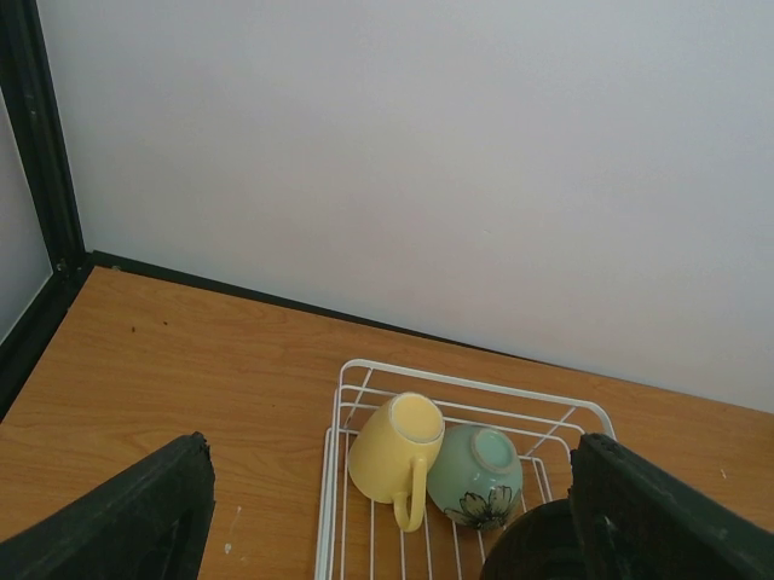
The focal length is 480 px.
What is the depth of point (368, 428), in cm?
46.7
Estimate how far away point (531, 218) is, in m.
0.52
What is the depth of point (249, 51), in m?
0.41
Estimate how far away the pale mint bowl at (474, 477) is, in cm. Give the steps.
Real size ≈ 10.4 cm
Edge pixels: (458, 523), (497, 431)
Size in pixels = √((497 − 458)² + (523 − 431)²) = 100 px
Depth = focal length × real size / size in pixels = 480 × 10.4 / 100 = 49.9 cm
